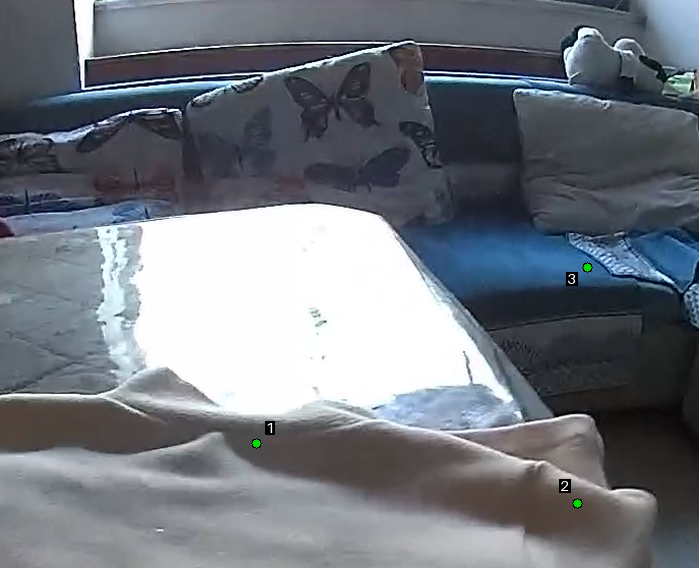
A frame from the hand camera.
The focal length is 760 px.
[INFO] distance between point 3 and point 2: 1.45 m
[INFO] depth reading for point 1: 0.24 m
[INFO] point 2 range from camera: 0.21 m
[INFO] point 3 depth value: 1.58 m
